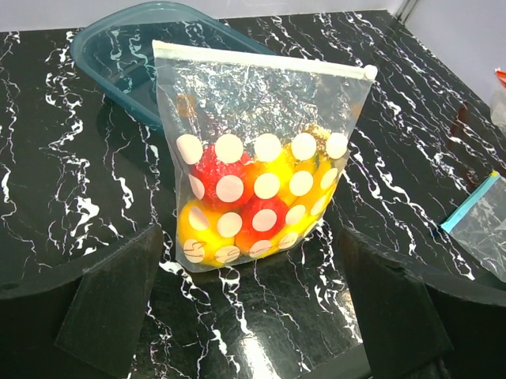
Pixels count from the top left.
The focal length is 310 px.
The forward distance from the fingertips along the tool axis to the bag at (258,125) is 7 inches.
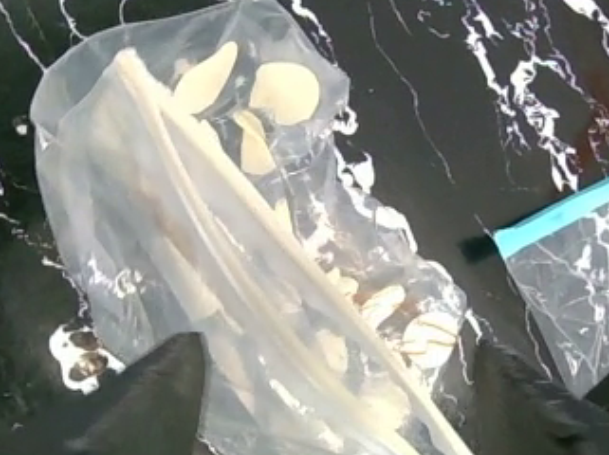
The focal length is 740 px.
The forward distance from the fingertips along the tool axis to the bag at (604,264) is 9 inches.
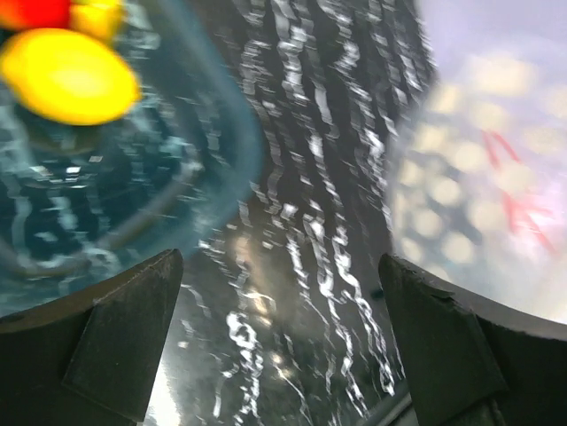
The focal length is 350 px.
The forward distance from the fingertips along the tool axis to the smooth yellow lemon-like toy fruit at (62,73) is 6 inches.
